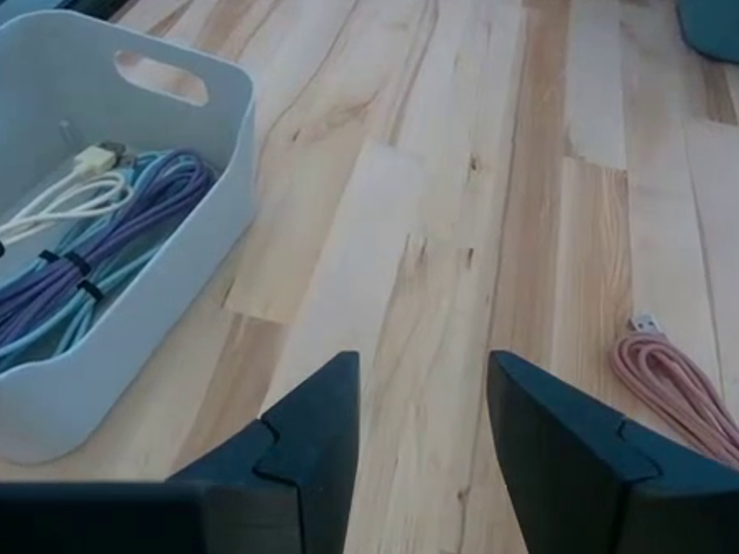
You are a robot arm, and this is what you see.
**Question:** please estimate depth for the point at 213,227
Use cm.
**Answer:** ~26.2 cm.

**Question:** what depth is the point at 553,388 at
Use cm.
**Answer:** ~8.6 cm.

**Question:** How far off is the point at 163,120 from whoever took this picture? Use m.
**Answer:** ~0.309 m.

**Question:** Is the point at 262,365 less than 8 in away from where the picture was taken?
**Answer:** No.

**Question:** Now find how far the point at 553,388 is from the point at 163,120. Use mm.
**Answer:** ~288 mm.

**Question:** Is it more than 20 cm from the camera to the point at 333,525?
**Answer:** No.

